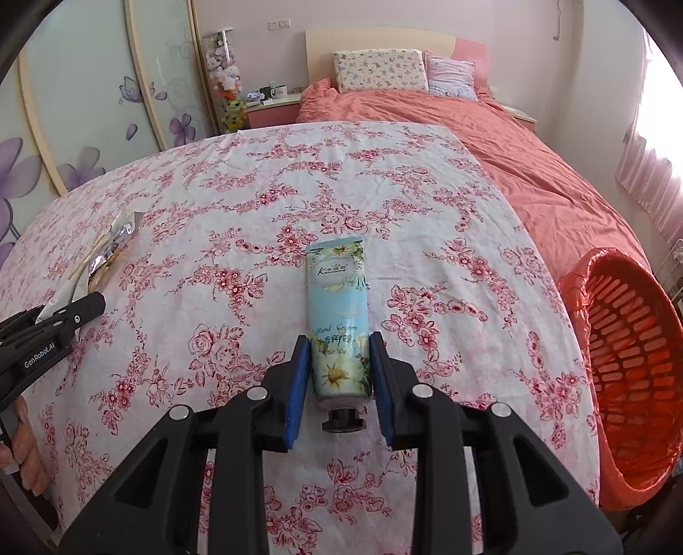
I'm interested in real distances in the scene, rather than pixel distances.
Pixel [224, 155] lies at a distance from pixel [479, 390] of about 36.1 centimeters.
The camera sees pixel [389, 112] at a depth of 116.8 centimeters.
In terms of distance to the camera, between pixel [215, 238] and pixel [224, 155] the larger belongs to pixel [224, 155].
